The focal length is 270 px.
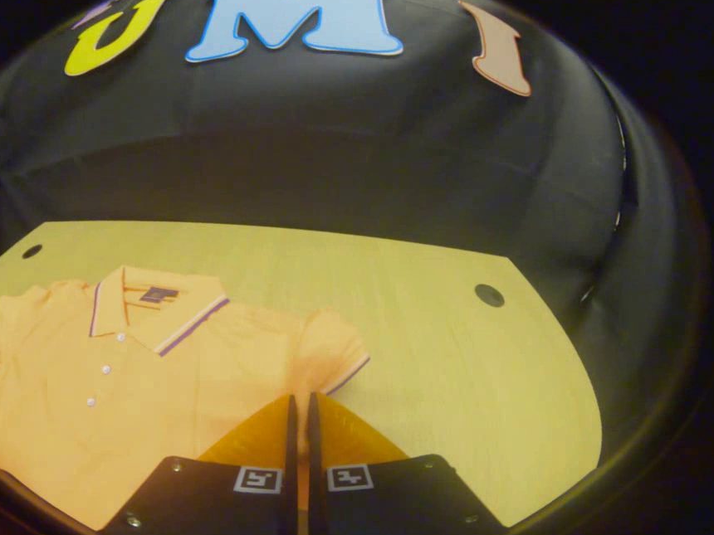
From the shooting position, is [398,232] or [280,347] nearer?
[280,347]

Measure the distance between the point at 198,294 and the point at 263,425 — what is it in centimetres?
21.4

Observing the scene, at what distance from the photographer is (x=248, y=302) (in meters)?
0.265

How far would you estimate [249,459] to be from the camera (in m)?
0.067

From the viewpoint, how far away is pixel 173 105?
279 mm

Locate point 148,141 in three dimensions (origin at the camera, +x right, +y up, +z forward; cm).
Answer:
(-34.0, 26.4, 30.1)

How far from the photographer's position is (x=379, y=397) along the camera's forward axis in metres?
0.198

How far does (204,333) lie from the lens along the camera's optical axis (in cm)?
21.6

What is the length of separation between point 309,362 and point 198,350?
0.361 ft

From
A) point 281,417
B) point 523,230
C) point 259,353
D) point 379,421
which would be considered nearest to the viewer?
point 281,417

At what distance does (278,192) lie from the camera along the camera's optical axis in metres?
0.404

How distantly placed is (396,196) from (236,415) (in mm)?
414

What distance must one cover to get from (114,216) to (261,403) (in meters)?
0.520

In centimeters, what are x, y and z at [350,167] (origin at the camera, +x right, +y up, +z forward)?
(-0.3, 18.1, 39.7)

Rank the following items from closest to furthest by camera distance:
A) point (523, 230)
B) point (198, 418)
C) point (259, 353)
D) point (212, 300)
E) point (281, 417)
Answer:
point (281, 417), point (198, 418), point (259, 353), point (212, 300), point (523, 230)

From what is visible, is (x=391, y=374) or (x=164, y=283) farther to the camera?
(x=164, y=283)

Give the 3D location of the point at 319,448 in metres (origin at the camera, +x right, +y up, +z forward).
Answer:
(-0.011, -0.082, 0.082)

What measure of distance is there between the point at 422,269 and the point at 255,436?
13.42 inches

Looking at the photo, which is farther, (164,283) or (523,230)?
(523,230)

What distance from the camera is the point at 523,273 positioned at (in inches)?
21.33

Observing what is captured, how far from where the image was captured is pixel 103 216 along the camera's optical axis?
350 mm

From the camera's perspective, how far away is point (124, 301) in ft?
0.690

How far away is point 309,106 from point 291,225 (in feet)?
0.760
